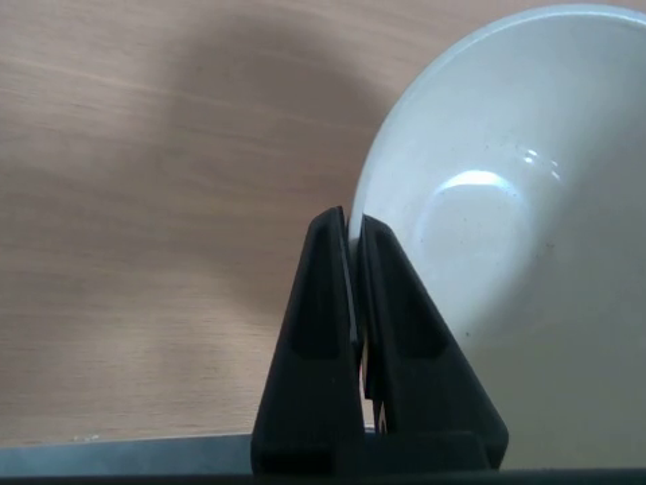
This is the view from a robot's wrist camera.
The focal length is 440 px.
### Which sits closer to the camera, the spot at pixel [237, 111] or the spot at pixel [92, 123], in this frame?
Closer: the spot at pixel [92, 123]

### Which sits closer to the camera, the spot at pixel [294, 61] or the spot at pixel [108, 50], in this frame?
Closer: the spot at pixel [108, 50]

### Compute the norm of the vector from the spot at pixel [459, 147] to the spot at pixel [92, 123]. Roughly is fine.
Around 13 centimeters.

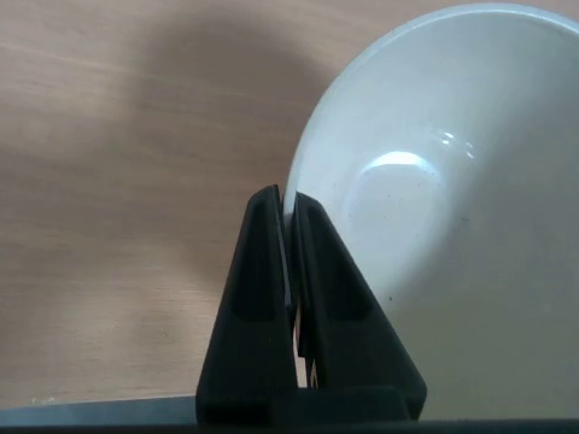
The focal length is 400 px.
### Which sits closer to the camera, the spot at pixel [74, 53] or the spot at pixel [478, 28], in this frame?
Closer: the spot at pixel [478, 28]

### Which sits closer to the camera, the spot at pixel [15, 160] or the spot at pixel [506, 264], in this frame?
Closer: the spot at pixel [15, 160]

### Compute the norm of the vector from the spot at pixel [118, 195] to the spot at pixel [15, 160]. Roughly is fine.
Around 4 centimeters.

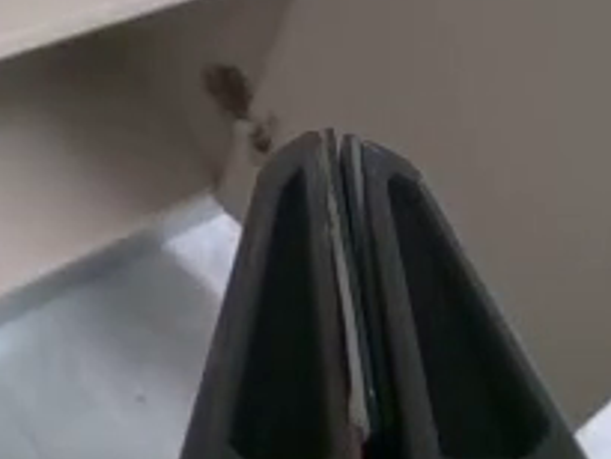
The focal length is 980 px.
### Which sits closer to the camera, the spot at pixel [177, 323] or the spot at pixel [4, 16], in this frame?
Closer: the spot at pixel [4, 16]

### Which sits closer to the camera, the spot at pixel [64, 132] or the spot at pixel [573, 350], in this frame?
Closer: the spot at pixel [573, 350]

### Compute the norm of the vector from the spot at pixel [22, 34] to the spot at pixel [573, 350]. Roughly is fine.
Around 44 centimeters.

